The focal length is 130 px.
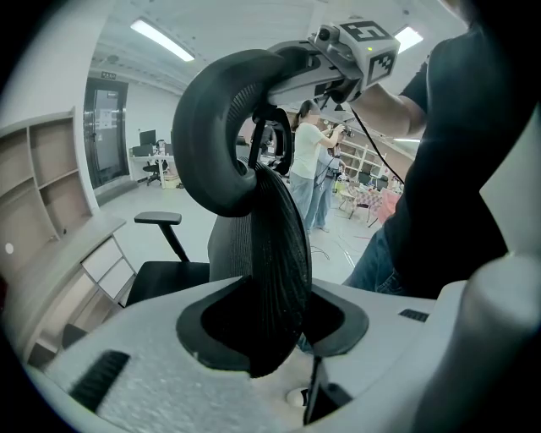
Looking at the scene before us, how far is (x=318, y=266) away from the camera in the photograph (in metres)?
1.31

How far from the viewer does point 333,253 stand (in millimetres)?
1546

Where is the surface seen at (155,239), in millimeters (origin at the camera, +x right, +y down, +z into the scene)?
(-1451, 329, 1276)

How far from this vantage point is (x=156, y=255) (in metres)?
1.10

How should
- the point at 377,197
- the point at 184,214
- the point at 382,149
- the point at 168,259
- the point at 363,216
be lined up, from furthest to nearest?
the point at 382,149
the point at 363,216
the point at 377,197
the point at 184,214
the point at 168,259

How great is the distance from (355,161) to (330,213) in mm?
3273

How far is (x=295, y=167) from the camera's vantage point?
4.439 ft

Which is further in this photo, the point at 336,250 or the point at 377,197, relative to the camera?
the point at 377,197

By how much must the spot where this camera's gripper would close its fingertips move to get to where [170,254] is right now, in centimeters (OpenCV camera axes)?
(-111.1, 40.1, 104.5)

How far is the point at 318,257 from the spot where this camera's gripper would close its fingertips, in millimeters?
1523

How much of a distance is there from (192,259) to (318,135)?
180.9cm

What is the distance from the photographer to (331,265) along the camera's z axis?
1365 mm

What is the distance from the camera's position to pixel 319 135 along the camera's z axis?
111.3 cm

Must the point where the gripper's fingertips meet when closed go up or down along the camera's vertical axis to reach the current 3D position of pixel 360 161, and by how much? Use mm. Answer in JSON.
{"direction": "up", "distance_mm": 2072}

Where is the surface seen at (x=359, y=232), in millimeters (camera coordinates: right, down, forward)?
(1676, 362, 2102)

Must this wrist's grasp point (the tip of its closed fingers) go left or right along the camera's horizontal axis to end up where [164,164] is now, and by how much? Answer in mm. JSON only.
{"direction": "left", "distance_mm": 2546}

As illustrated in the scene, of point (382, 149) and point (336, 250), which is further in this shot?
point (382, 149)

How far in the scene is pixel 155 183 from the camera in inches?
104.27

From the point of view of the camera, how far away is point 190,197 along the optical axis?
2308mm

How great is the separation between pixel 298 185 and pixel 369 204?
2.05 meters

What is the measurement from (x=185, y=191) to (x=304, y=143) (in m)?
2.61

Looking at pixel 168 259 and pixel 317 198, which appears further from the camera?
pixel 317 198

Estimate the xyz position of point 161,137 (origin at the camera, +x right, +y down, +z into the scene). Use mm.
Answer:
(-3350, -2342, 2822)

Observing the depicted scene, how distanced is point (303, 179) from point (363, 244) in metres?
1.52

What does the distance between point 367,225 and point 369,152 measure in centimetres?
354.0

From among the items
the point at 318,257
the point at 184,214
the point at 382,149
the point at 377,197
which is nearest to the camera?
the point at 318,257

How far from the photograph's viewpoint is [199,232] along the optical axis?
60.32 inches
